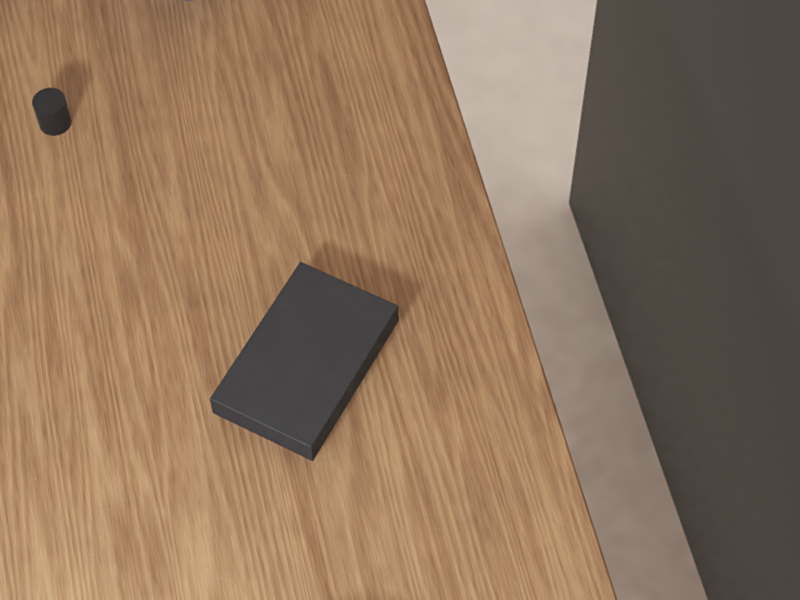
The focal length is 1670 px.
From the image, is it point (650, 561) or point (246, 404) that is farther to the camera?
point (650, 561)

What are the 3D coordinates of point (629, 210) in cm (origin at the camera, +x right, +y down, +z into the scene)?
(29.6, -11.5, 215.3)

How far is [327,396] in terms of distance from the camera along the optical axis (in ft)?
4.205

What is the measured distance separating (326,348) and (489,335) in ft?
0.440

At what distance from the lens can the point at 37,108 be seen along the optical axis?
1.420 m

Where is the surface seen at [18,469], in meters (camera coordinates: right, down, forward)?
(-0.293, 0.130, 1.280)

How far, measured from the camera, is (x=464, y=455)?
1283 mm

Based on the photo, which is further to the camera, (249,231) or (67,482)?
(249,231)

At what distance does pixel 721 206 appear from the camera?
1778mm

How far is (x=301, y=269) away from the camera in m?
1.341

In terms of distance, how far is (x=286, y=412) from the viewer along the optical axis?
4.182ft

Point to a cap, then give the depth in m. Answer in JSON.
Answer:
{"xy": [52, 111], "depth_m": 1.418}

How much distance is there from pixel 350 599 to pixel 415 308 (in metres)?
0.253

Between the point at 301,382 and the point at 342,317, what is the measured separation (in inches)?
2.58

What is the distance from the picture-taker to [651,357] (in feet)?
7.201

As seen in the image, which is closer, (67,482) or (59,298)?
(67,482)

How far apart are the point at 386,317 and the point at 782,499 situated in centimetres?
65.2

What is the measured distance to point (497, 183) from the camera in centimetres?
250.6
